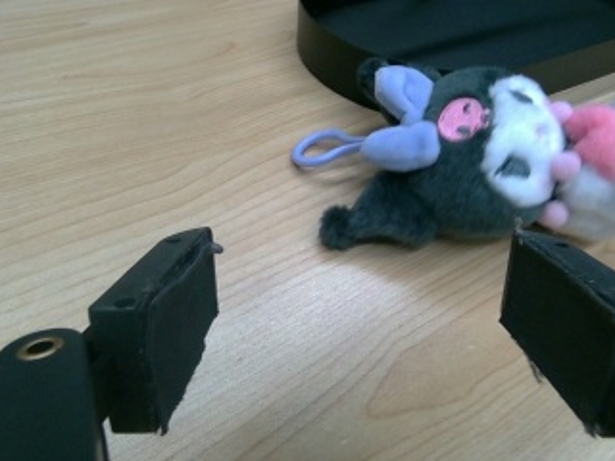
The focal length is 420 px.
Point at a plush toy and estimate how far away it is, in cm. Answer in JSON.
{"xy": [469, 154], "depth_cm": 14.9}
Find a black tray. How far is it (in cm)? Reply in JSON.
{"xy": [469, 37], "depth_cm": 28.4}
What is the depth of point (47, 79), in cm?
22.1
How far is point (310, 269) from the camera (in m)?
0.16
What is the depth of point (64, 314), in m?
0.14
